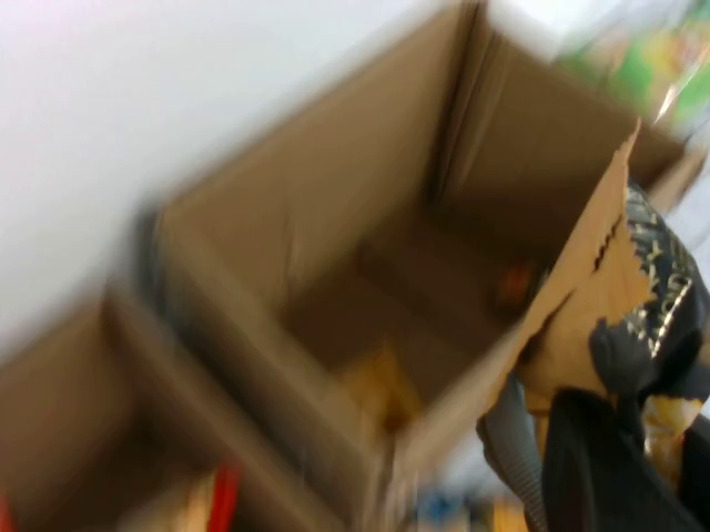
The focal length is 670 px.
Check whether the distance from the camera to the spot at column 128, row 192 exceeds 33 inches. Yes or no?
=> no
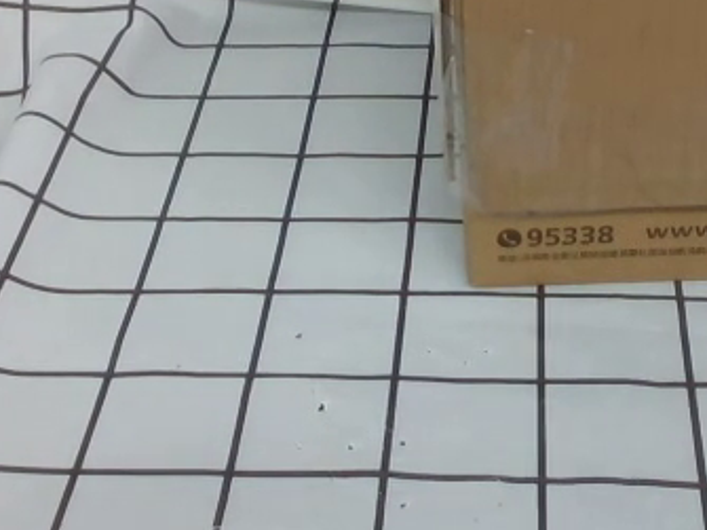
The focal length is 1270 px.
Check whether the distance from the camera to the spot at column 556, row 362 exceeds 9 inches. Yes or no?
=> yes
